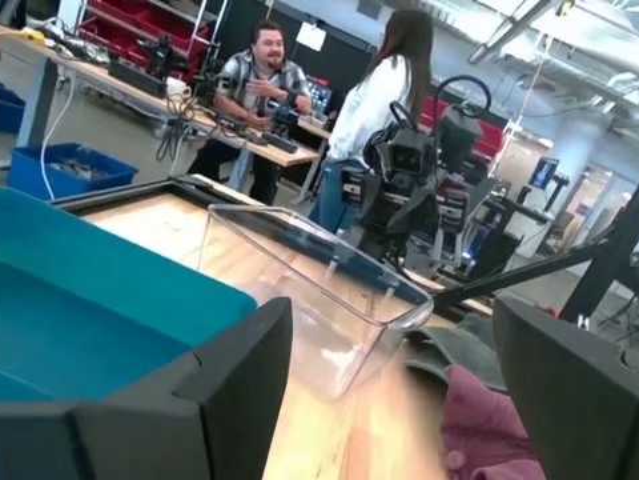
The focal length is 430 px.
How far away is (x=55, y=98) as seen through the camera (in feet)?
9.563

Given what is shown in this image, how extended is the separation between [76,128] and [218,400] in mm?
4043

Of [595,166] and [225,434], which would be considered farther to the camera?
[595,166]

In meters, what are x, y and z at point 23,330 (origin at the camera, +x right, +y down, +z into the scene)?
(-0.233, 0.071, 0.358)

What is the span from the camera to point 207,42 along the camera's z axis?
166.15 inches

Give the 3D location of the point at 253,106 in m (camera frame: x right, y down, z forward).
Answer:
(-0.389, -0.800, 2.626)

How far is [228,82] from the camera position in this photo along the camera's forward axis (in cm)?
263.4

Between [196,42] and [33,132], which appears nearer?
[33,132]

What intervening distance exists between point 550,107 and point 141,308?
191.89 inches

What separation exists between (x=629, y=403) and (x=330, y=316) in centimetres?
35.2

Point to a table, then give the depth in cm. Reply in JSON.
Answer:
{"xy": [373, 434], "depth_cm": 40.1}

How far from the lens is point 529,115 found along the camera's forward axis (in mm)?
4344

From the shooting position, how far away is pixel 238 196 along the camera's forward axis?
90.8 centimetres

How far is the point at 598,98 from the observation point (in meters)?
4.184

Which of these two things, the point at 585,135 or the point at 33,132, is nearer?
the point at 33,132

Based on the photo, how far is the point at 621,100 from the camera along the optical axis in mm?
4152

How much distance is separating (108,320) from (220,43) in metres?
4.625

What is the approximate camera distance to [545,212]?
3704 mm
